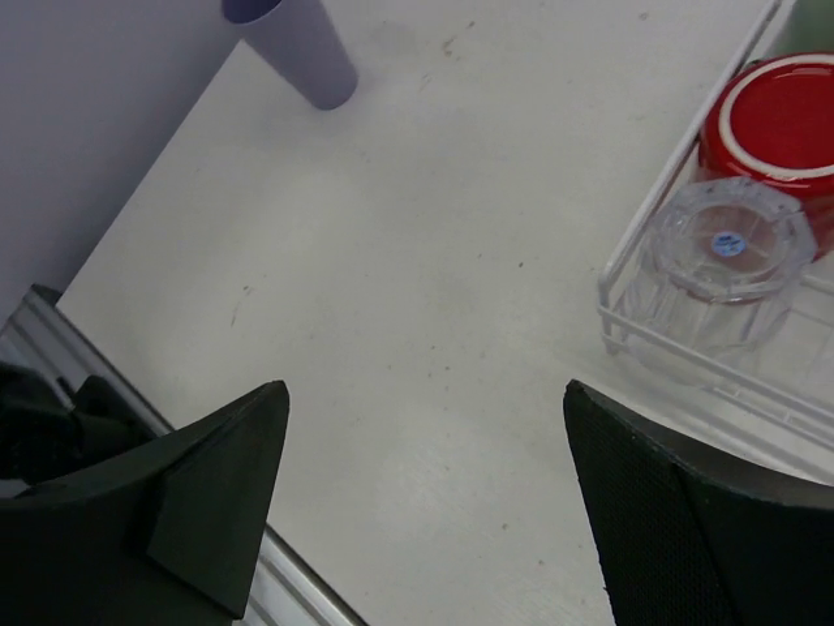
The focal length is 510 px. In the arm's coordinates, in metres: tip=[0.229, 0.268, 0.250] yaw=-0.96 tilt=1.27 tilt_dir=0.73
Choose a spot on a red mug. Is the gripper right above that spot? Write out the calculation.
Red mug: at (779, 118)
Going straight down, the gripper lands at: (551, 461)
Offset right in the image ≈ 0.142 m
Offset up in the image ≈ 0.140 m
Image right, in the arm's axes = (cos(yaw), sin(yaw)) = (cos(-0.96), sin(-0.96)) = (0.574, -0.819)
Image up, in the arm's axes = (-sin(yaw), cos(yaw)) = (0.819, 0.574)
Move = offset right × image right + offset up × image up = 0.142 × (0.574, -0.819) + 0.140 × (0.819, 0.574) = (0.196, -0.036) m
New position = tip + move = (0.229, 0.268) + (0.196, -0.036) = (0.425, 0.232) m
Distance to move = √(0.196² + (-0.036)²) = 0.199 m
Lined up (within 0.02 m)? 0.199 ≥ 0.02, so no
